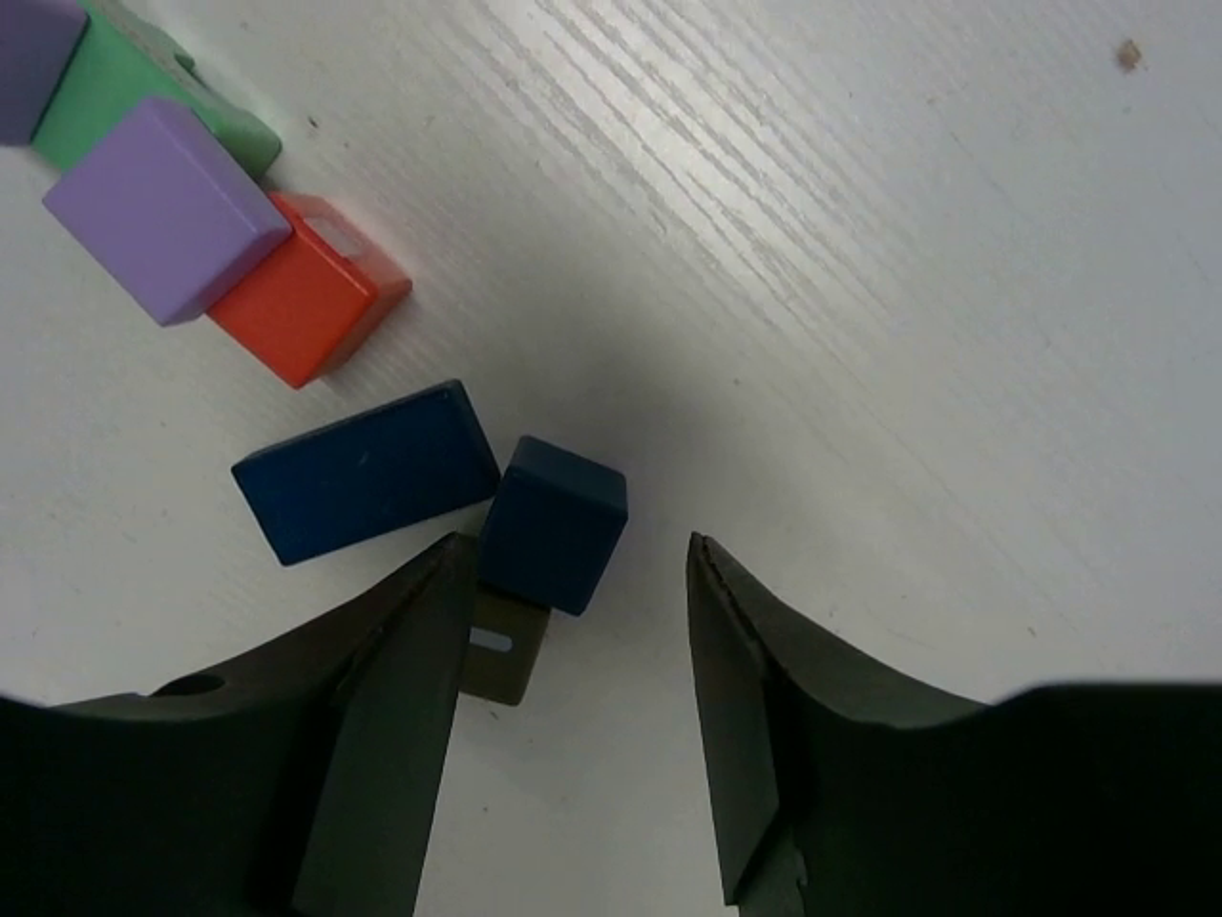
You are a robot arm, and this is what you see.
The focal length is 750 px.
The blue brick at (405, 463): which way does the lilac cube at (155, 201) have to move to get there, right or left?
right
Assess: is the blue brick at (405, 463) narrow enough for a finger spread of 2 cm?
no
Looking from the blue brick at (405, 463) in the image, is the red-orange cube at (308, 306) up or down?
up
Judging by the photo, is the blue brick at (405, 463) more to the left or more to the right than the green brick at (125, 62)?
right
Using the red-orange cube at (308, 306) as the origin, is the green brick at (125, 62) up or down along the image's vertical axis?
up
